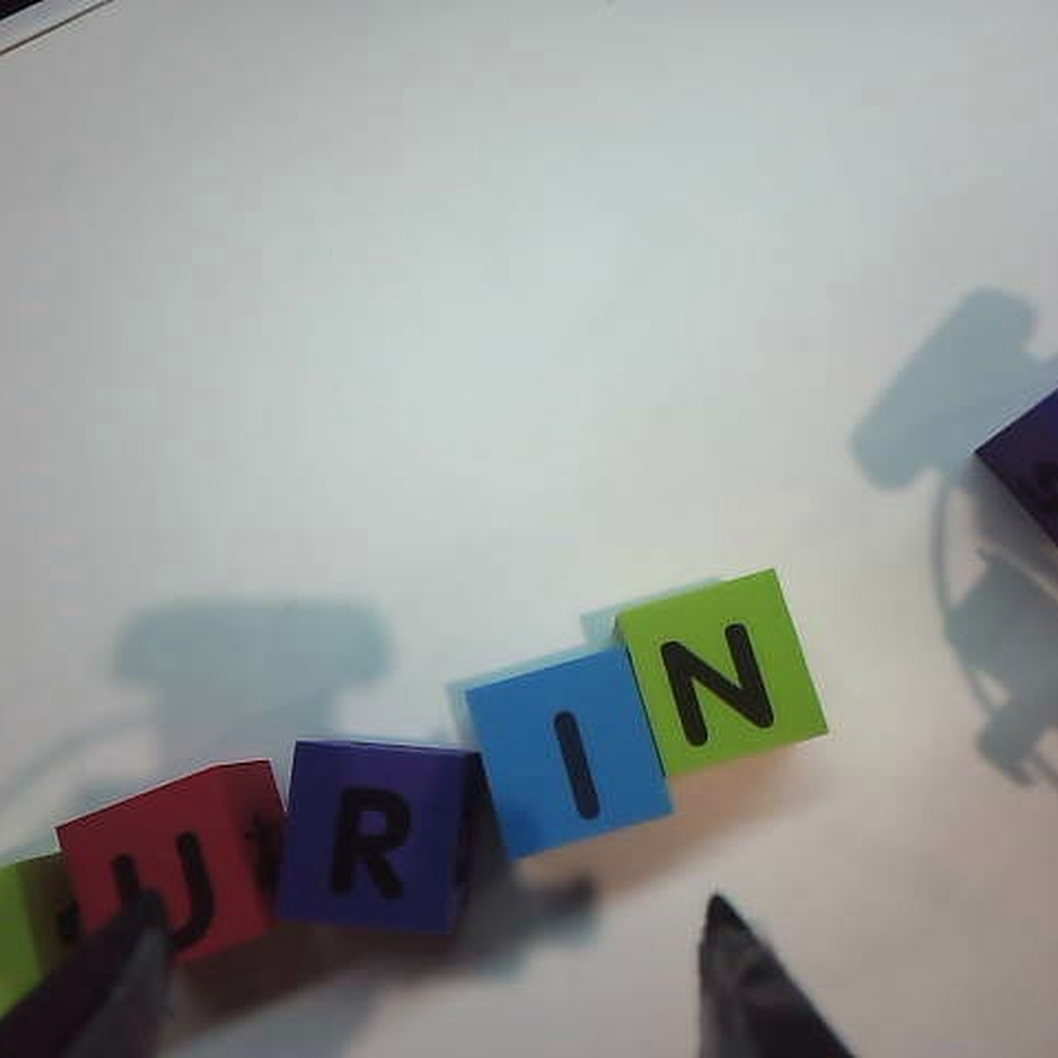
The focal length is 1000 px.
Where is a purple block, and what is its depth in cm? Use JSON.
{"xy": [380, 814], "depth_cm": 29.0}
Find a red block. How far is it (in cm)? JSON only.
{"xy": [197, 838], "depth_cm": 27.2}
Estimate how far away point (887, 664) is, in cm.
33.7
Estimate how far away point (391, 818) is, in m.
0.289
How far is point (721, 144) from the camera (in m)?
0.379
